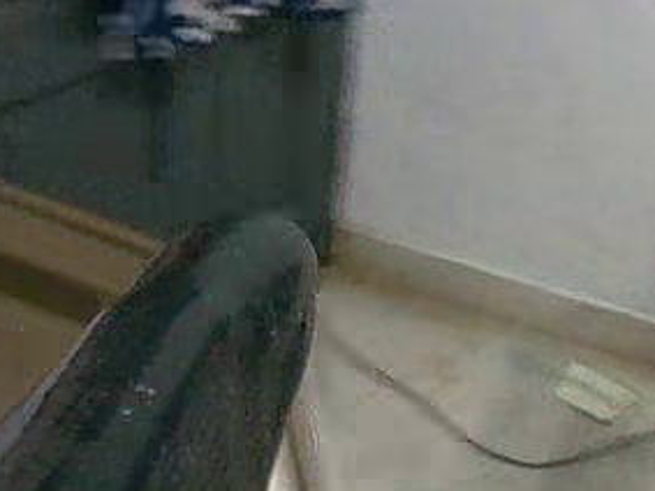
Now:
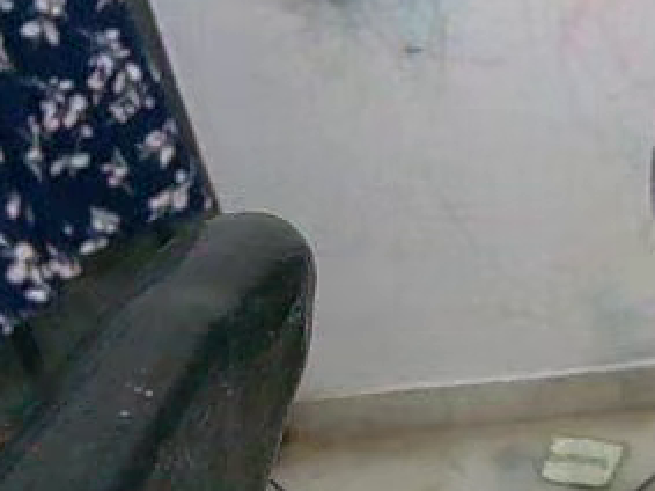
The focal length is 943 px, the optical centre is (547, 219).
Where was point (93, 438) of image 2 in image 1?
on the gripper
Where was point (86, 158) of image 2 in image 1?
out of view
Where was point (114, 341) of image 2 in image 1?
on the gripper
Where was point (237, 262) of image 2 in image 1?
on the gripper
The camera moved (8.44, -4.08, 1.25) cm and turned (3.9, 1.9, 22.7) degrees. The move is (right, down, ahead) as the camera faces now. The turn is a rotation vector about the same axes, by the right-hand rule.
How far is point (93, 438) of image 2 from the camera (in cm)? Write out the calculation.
Same point in image 1: it moves with the camera, so can't triangulate
Depth by eye ≈ 6.0 cm
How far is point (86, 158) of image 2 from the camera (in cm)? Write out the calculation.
Same point in image 1: out of view, so can't triangulate
Depth by eye ≈ 102.3 cm
